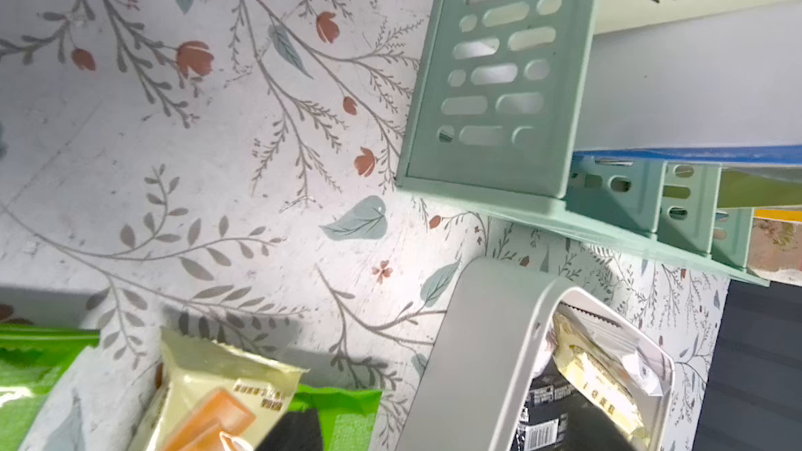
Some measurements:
| fingertip-to-pale yellow packet at (227,392) lateral offset | 70 mm left |
| the pale yellow packet at (227,392) offset from the fingertips along pointing direction | 44 mm |
